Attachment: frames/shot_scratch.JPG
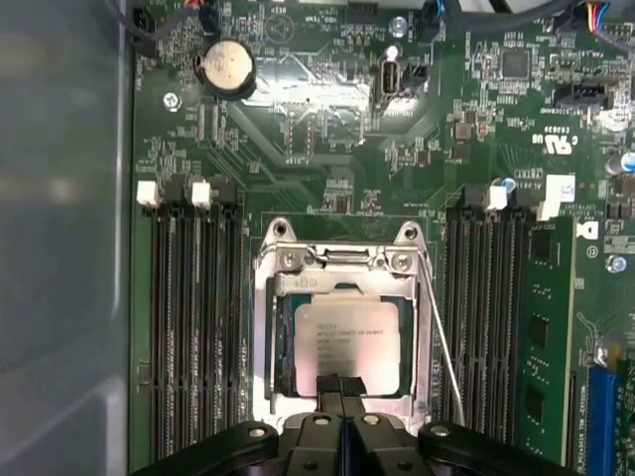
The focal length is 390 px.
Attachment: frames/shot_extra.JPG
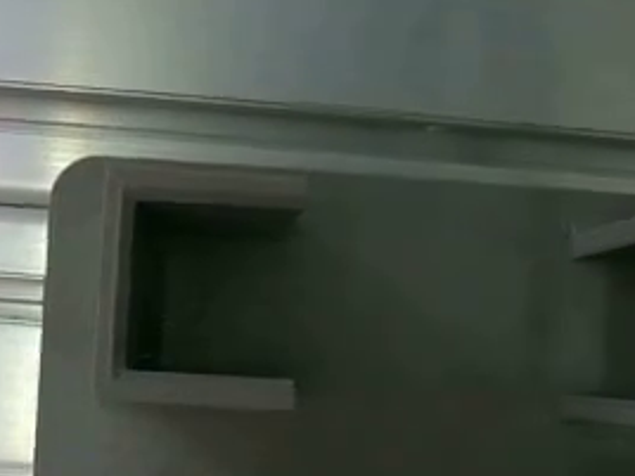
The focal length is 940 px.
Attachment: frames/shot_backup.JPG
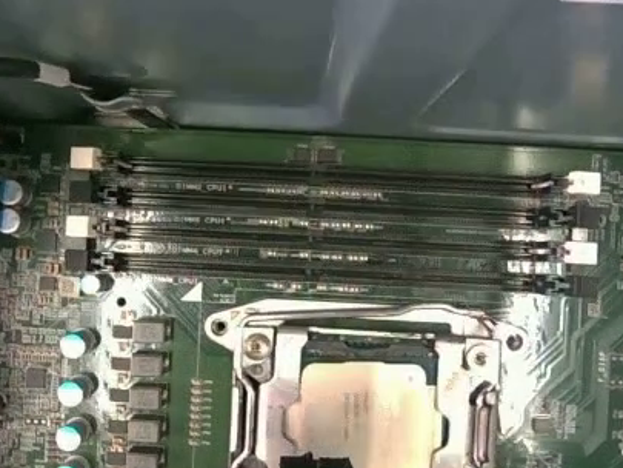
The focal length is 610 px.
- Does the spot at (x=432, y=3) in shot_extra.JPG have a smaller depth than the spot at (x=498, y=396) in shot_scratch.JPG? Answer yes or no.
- no
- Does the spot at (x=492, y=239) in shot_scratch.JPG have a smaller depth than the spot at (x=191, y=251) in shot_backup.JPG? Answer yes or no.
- yes
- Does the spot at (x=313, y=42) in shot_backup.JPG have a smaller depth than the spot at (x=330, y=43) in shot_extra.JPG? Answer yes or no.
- yes
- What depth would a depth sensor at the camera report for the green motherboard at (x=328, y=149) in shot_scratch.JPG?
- 6.7 inches
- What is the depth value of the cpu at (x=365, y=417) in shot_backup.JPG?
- 7.5 inches
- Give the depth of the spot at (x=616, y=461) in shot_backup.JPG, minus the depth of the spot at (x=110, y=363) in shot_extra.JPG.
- 2.2 inches
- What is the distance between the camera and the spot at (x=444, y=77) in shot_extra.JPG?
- 8.1 inches
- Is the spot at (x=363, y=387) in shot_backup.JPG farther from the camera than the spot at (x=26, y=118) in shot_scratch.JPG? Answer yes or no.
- yes
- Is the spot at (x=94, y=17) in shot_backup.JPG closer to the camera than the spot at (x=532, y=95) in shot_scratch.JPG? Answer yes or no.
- yes
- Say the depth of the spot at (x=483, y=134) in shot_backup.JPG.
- 7.8 inches
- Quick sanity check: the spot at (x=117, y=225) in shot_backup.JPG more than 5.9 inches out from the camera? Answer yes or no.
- yes
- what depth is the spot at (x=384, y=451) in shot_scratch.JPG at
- 3.7 inches
